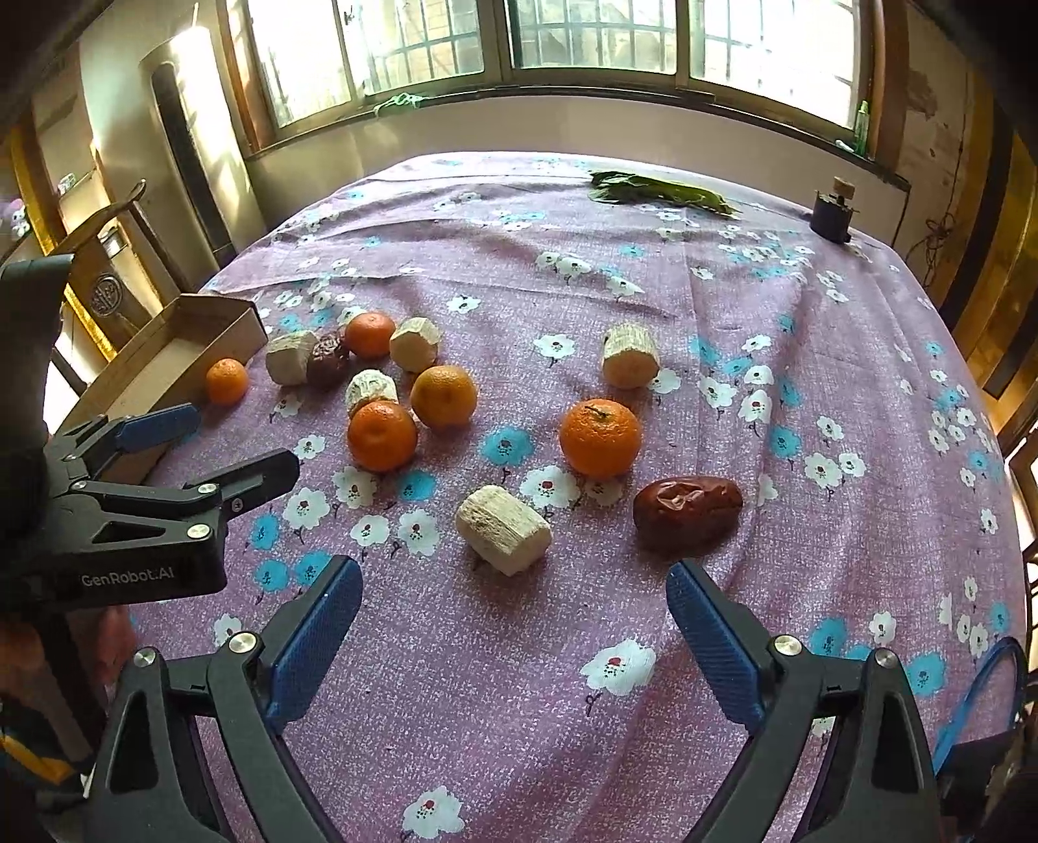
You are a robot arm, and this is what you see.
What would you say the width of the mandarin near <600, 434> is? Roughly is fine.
36 millimetres
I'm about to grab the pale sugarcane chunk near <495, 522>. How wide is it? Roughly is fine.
37 millimetres
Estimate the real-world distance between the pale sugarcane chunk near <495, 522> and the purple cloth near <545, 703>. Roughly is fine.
69 millimetres
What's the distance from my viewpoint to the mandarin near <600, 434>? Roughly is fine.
165 millimetres
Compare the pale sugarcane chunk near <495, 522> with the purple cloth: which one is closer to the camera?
the purple cloth
